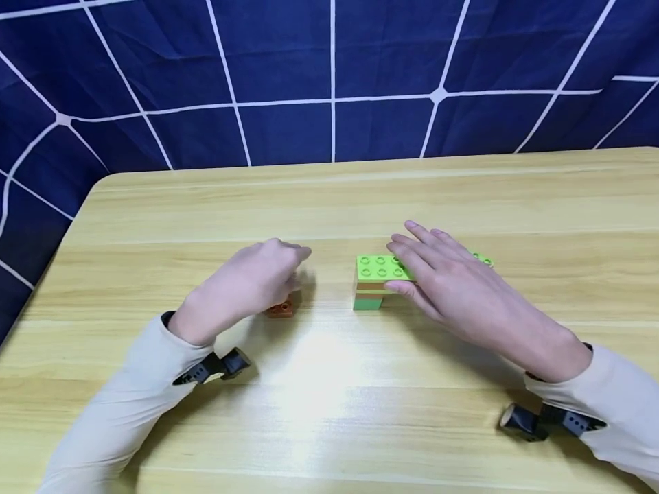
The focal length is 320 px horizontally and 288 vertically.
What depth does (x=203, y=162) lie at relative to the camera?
57.4 centimetres

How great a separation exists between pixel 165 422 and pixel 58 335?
7.96 inches

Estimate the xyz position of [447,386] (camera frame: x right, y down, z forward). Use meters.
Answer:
(0.126, 0.167, 0.362)

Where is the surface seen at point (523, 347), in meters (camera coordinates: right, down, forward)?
(0.152, 0.089, 0.272)

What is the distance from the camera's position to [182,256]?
45.4cm

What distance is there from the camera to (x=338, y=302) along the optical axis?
42.3cm

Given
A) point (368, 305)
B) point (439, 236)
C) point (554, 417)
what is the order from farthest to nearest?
point (368, 305) > point (439, 236) > point (554, 417)

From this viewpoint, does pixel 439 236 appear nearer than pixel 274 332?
Yes

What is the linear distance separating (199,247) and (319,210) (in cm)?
19.3

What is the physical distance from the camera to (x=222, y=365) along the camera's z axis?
29.5cm

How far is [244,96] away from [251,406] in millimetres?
483

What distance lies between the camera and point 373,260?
345 mm

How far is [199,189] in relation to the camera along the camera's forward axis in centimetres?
53.2

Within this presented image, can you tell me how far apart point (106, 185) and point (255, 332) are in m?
0.443

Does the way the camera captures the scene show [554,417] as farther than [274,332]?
No

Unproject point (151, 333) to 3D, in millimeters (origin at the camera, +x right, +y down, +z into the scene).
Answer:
(-151, 82, 256)

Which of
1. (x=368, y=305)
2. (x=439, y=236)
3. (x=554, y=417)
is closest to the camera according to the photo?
(x=554, y=417)

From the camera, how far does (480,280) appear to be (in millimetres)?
292

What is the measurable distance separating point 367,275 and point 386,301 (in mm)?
99

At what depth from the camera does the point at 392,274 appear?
0.336 m

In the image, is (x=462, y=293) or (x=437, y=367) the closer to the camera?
(x=462, y=293)

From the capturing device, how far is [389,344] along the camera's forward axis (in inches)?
15.17

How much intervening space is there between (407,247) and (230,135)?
38.9 cm
